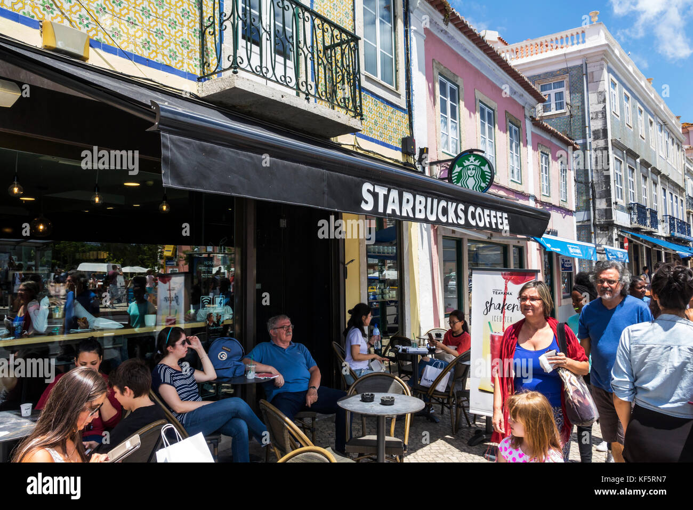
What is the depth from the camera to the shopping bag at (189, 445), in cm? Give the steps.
Edge pixels: (155, 456), (212, 456)
True size parallel to the image plane ≈ 29.1 cm
Apparent size = 212 − 155 = 57 px
Focal length ≈ 470 px
Depth = focal length × true size ÷ apparent size = 470 × 29.1 ÷ 57 = 239.9 cm
